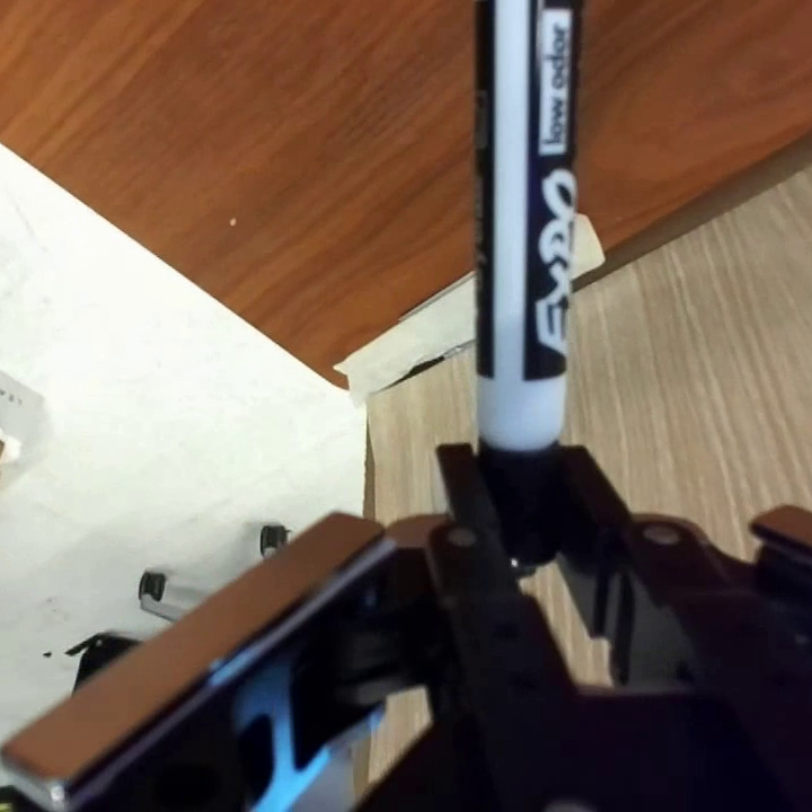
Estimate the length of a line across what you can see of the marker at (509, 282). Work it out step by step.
Real span ~ 1.7 cm
Edge pixels: (476, 282), (571, 283)
Apparent span = sqrt((571 - 476)**2 + (283 - 282)**2) = 95 px
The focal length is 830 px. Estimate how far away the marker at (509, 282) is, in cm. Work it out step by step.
Distance from the camera = focal length * real span / apparent span = 830 * 1.7 / 95 = 14.9 cm
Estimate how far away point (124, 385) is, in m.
1.408
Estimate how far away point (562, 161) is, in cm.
13.9
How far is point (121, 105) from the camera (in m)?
0.261
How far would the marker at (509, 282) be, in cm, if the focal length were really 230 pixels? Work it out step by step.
Distance from the camera = focal length * real span / apparent span = 230 * 1.7 / 95 = 4.1 cm
